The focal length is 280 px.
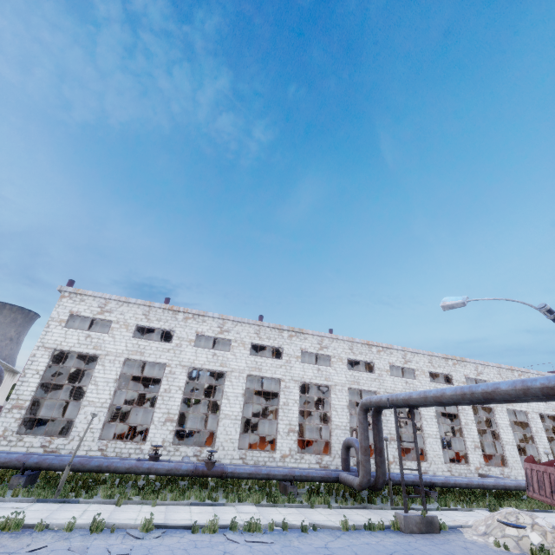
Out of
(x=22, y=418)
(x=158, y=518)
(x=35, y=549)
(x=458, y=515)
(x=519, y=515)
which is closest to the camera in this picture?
(x=35, y=549)

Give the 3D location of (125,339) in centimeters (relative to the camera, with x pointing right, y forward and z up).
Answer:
(-1125, 2052, -458)

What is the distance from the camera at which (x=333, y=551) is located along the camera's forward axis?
902 cm

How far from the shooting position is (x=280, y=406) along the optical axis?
857 inches

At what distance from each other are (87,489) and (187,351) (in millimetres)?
9683

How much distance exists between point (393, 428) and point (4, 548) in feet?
80.1

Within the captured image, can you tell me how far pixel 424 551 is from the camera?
9.76 metres

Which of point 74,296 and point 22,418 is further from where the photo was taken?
point 74,296

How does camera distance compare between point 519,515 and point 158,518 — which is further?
point 519,515

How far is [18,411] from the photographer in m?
17.0

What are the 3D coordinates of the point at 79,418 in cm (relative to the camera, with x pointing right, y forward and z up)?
(-1269, 1777, -902)

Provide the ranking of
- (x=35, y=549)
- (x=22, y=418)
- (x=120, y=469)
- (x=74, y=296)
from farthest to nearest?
(x=74, y=296), (x=22, y=418), (x=120, y=469), (x=35, y=549)

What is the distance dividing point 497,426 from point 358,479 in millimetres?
21374

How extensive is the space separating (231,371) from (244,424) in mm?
19386

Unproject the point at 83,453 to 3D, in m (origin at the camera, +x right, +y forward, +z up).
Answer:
(-11.95, 17.11, -10.83)

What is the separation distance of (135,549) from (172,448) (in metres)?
11.5

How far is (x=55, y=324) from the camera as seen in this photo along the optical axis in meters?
19.6

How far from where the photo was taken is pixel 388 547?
9781 mm

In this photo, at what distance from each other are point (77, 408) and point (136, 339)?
579 inches

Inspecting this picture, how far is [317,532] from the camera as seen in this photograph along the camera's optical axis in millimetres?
10672

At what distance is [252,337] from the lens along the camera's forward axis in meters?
23.5

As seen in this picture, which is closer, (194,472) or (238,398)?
(194,472)

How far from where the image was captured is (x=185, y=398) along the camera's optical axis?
3697 centimetres
